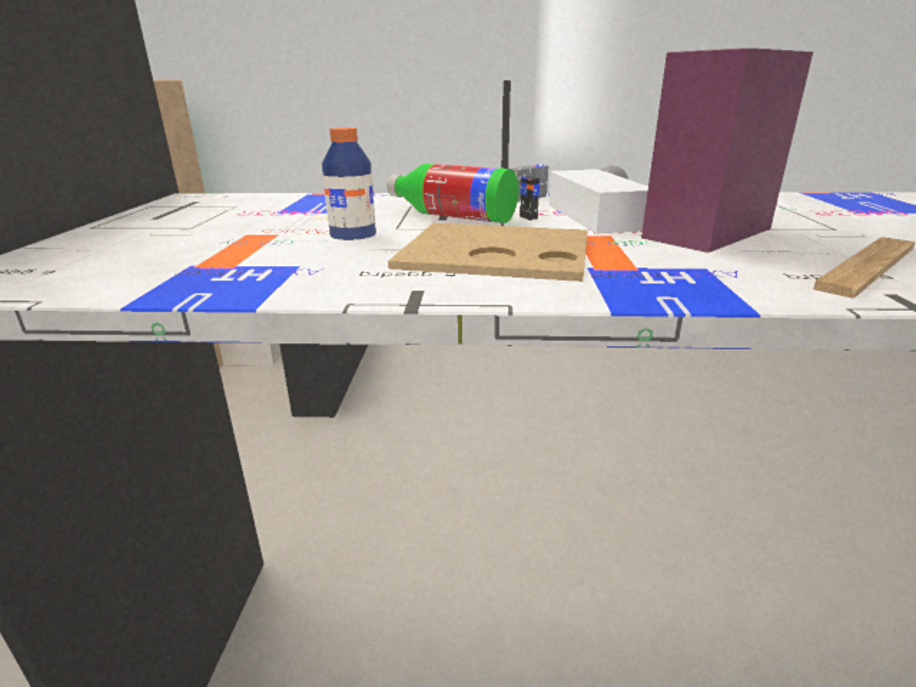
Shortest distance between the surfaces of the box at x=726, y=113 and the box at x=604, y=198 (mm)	12
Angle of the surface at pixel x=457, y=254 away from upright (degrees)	90
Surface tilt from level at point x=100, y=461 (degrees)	90
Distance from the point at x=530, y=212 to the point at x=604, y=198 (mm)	109
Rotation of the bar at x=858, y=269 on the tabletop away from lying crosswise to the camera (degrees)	42
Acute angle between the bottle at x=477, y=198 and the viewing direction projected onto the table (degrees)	60
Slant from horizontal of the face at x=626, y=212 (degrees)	90
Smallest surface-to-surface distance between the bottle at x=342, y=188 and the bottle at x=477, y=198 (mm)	78
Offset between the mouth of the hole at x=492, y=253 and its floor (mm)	6
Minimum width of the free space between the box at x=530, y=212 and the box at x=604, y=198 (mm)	44
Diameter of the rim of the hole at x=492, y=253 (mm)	48
